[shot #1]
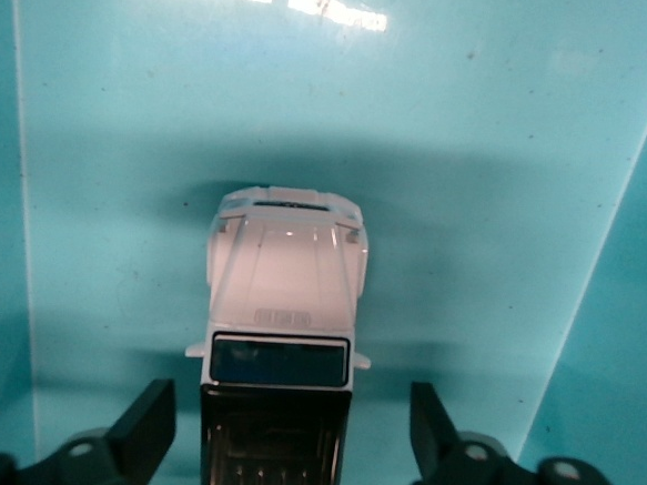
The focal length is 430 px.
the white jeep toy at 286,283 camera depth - 5.0 inches
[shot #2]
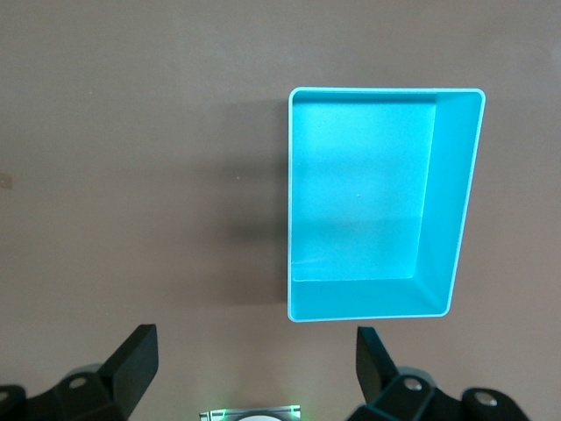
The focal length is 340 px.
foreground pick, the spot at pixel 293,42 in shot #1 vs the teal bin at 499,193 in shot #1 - the spot at pixel 293,42 in shot #1
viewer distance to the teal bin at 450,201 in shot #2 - 18.9 inches
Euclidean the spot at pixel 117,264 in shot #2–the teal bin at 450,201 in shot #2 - 20.7 inches
